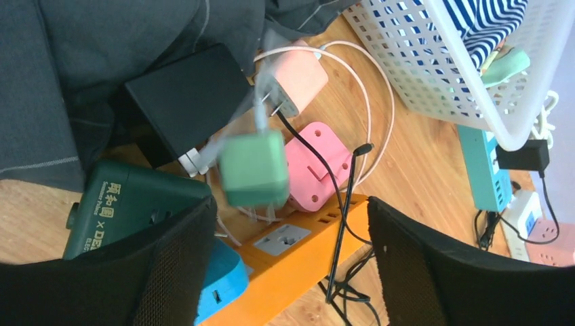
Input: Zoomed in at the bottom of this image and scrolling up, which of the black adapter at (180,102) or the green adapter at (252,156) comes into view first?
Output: the green adapter
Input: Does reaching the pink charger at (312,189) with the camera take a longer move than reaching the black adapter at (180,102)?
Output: yes
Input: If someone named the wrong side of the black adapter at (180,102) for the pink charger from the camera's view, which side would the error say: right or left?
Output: left
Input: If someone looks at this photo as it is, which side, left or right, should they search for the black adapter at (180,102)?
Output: left
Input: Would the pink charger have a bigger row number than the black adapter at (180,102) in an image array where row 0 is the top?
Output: yes
